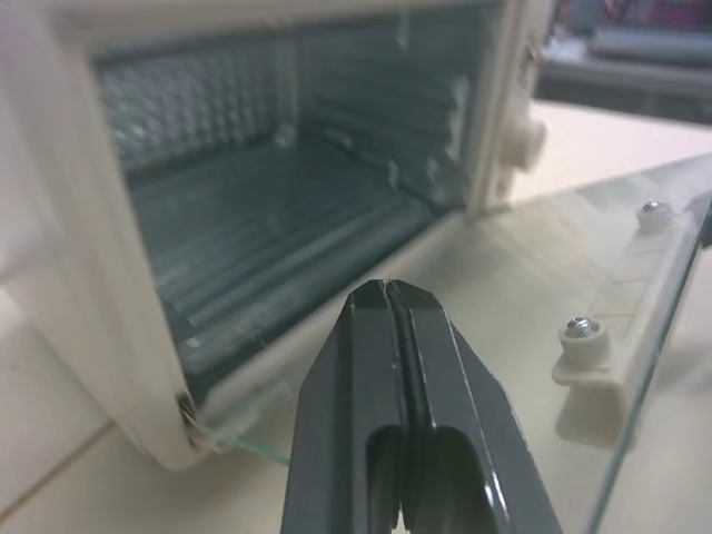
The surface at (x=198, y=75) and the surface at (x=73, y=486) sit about 11.5 in from each other.
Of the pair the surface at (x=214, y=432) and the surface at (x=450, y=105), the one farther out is the surface at (x=450, y=105).
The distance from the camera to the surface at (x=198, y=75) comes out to 13.5 in.
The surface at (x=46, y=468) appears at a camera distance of 7.8 in.
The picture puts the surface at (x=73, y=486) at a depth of 7.6 in.
